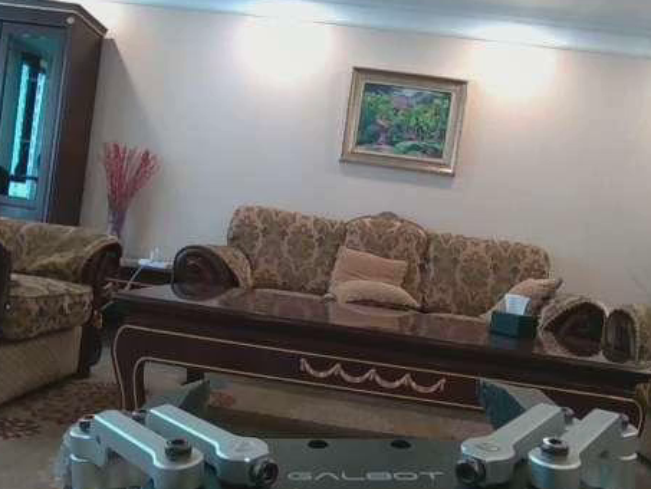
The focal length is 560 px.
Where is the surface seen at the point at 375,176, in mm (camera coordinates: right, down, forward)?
(345, -471, 3908)

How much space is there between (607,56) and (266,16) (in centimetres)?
235.0

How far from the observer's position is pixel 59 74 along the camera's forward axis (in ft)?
11.907

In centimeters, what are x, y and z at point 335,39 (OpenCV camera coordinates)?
(6.8, -142.7, 395.4)

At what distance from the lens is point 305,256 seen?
3590 mm

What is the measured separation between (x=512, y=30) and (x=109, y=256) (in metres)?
3.029

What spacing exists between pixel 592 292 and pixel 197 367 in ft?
9.637

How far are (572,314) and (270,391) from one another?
1.577 m

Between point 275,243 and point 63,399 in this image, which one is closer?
point 63,399

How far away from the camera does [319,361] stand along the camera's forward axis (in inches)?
69.29

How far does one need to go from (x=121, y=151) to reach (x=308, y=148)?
1.272 m

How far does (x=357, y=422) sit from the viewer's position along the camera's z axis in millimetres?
2454

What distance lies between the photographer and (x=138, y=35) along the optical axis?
403.2cm

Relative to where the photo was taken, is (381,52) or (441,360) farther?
(381,52)

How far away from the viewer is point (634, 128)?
150.33 inches

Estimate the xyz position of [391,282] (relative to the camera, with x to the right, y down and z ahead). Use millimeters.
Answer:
(404, 235, 3466)

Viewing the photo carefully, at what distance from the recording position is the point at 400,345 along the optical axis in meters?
1.736

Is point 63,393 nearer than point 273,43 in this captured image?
Yes

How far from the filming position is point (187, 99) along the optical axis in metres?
3.997

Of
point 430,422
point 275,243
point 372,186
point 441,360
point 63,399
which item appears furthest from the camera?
point 372,186

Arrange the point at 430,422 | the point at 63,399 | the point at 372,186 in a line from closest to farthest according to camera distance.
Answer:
the point at 63,399
the point at 430,422
the point at 372,186

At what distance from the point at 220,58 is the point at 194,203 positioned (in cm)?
104.3

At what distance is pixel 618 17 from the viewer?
3806 mm
